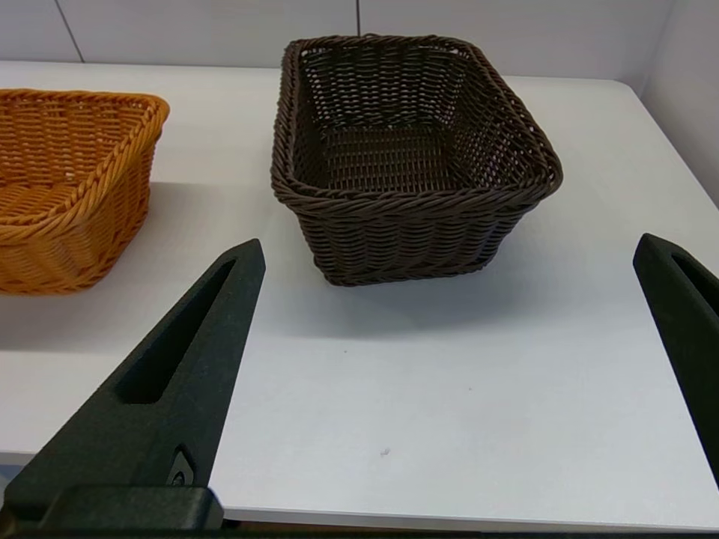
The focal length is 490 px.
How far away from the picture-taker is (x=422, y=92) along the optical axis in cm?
53.5

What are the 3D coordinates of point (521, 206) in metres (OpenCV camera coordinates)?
(0.108, -0.042, 0.313)

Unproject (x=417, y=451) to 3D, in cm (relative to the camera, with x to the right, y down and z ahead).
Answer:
(3.4, 10.4, 27.3)

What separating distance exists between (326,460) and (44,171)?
0.41m

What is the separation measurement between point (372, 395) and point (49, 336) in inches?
9.18

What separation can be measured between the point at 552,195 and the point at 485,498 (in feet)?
1.01

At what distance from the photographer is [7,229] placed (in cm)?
32.4

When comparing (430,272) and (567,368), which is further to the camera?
(430,272)

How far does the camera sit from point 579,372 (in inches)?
11.94

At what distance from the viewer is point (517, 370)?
30.8 cm

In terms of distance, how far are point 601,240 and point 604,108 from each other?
0.946 ft

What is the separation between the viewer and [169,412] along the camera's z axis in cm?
7.6

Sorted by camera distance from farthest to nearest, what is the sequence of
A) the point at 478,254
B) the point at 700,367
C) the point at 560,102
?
the point at 560,102 → the point at 478,254 → the point at 700,367

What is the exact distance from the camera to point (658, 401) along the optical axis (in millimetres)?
283

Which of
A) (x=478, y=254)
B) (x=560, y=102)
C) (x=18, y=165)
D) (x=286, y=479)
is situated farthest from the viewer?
(x=560, y=102)

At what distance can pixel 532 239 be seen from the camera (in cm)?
40.8

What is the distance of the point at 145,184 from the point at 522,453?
37.5cm

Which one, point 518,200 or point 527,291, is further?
point 527,291

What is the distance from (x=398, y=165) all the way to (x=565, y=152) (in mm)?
190

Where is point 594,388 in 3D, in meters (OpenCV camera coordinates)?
(0.150, 0.076, 0.294)

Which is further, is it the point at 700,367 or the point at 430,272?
the point at 430,272

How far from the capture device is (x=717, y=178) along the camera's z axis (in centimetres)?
48.8

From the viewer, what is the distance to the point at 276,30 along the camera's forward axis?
2.215 feet
